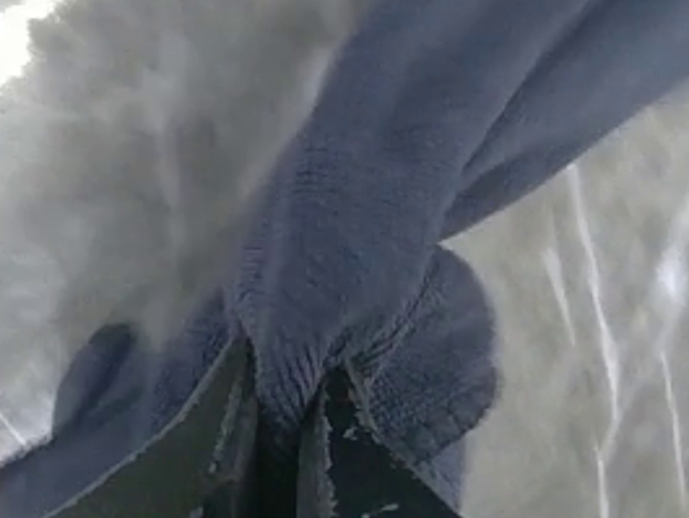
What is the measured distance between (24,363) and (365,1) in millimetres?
143

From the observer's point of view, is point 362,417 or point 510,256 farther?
point 510,256

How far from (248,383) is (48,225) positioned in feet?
0.58

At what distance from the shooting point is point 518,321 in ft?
1.07

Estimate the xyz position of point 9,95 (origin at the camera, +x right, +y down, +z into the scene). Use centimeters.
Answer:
(-9.2, -4.5, 27.7)

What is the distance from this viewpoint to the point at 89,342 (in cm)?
29.5

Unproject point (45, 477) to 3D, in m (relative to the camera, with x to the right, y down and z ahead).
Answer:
(-0.086, 0.063, 0.292)

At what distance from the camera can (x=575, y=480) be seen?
0.34m

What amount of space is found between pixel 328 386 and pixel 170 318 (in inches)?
7.07

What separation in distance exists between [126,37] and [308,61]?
52mm

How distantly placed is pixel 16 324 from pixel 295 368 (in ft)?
0.59

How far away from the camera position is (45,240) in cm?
28.6

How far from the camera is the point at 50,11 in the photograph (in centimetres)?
27.5

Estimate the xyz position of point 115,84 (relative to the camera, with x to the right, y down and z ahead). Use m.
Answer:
(-0.064, -0.049, 0.283)

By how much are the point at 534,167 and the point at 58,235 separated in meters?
0.14

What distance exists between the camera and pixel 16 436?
0.29 metres

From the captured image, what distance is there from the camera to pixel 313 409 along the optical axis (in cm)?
11.7

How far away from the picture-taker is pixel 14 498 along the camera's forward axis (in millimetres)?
293

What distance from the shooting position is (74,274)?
29.0 cm
